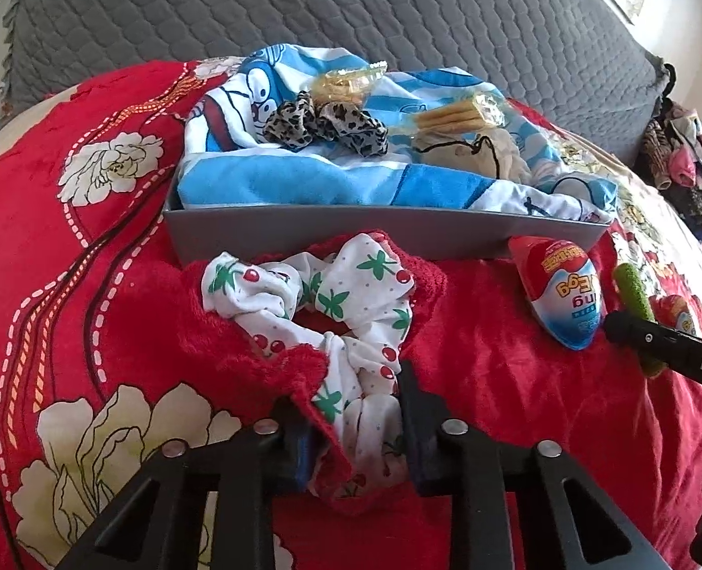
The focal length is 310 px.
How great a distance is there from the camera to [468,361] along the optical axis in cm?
13.3

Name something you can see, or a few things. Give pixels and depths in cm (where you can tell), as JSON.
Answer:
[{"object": "red floral blanket", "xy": [91, 294]}, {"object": "beige pouch", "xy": [474, 153], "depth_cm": 18.5}, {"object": "leopard scrunchie", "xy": [323, 125], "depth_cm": 17.4}, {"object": "grey tray", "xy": [335, 222], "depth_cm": 13.7}, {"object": "white cherry-print scrunchie", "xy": [339, 294], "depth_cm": 11.5}, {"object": "grey quilted cushion", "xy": [369, 17]}]

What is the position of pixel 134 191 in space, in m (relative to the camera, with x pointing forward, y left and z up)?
(0.157, 0.139, 0.059)

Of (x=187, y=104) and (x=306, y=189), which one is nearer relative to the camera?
(x=306, y=189)

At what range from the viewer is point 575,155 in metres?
0.358

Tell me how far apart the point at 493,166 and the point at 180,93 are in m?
0.311

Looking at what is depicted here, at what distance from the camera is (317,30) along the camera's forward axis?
16.41 inches

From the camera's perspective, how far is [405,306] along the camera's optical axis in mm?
115

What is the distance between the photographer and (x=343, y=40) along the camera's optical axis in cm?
44.1

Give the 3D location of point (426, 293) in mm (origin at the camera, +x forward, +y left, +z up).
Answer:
(118, -29, -3)

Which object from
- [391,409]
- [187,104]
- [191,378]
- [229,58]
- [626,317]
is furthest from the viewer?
[229,58]

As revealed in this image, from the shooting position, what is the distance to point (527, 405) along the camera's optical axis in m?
0.119

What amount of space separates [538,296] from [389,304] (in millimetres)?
95

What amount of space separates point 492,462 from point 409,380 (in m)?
0.044

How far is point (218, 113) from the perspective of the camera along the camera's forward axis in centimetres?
14.9

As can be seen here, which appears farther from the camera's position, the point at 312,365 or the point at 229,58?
the point at 229,58

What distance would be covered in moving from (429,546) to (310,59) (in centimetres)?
36.3

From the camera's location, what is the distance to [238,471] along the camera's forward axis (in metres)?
0.061
